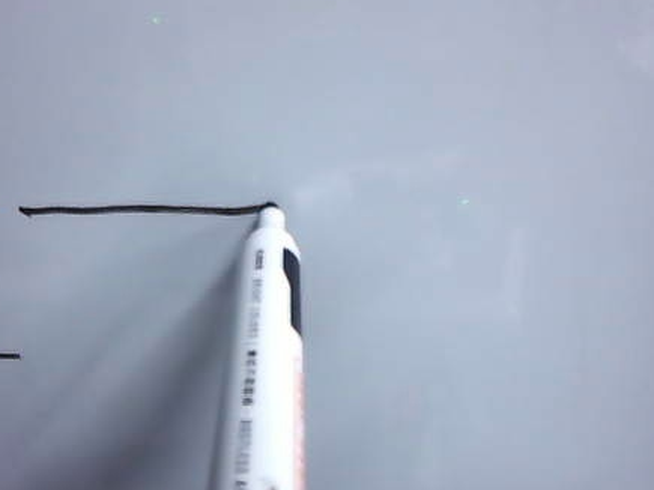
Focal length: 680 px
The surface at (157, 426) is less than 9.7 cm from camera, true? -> No.
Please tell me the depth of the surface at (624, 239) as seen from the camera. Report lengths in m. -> 0.161 m.
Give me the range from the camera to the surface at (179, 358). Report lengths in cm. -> 20.7 cm.
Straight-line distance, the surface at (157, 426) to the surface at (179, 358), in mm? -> 29 mm.
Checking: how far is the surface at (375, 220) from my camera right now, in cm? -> 17.5 cm.
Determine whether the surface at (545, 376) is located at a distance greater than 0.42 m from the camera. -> No.
